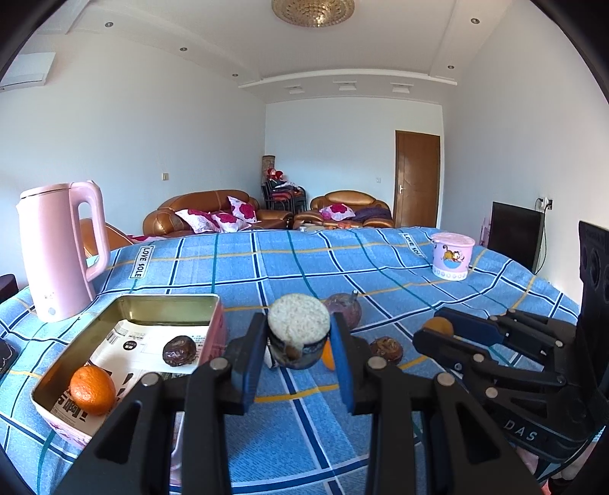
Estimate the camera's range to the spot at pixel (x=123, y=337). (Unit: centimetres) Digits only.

21.6

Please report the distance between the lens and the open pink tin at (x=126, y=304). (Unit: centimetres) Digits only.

24.1

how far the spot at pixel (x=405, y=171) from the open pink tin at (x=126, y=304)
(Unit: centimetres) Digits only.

450.7

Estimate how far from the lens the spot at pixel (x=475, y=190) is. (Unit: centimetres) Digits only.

259.3

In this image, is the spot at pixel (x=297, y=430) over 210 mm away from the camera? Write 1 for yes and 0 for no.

0

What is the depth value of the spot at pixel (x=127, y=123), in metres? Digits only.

1.640

